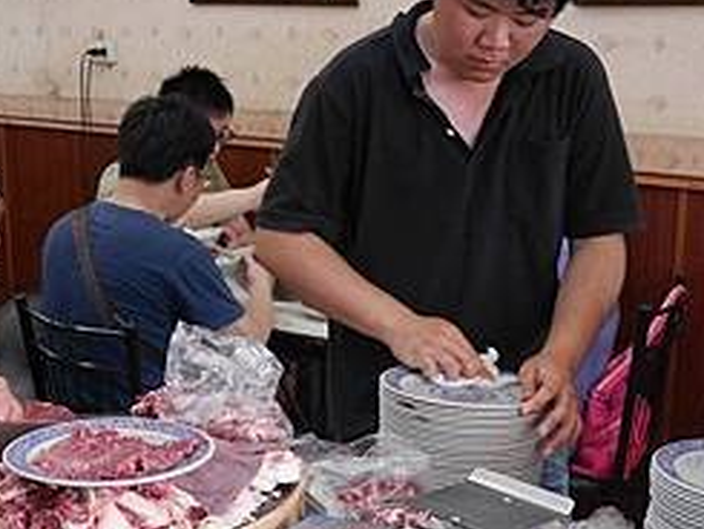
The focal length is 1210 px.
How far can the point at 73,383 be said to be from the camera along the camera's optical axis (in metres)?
3.01

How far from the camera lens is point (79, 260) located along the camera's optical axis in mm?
3092

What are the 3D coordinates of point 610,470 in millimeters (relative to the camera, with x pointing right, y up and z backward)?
(682, -545, -3217)

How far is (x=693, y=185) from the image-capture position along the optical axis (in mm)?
3637

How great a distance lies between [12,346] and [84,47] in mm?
2092

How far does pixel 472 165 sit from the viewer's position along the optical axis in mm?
2182

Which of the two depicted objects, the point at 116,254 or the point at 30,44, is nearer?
the point at 116,254

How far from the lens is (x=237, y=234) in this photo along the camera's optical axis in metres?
4.18

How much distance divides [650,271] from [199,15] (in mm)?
2120

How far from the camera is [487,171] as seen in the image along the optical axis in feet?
7.19

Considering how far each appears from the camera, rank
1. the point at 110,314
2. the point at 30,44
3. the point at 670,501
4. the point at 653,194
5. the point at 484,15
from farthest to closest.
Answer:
the point at 30,44, the point at 653,194, the point at 110,314, the point at 484,15, the point at 670,501

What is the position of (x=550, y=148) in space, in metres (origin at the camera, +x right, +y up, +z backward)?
(0.36, 0.21, -2.22)

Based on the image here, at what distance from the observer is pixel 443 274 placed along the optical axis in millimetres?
2201

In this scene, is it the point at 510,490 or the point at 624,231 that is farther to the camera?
the point at 624,231

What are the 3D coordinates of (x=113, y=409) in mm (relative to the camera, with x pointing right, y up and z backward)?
(-596, -363, -2984)

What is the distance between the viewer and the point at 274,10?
4.61 m

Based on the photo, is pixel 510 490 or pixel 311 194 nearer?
pixel 510 490

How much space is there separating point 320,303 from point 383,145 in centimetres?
30

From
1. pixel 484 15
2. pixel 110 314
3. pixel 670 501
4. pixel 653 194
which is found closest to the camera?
pixel 670 501

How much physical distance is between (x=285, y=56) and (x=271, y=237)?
98.7 inches

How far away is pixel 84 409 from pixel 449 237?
1250 mm

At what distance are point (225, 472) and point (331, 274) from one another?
598mm

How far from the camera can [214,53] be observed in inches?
191
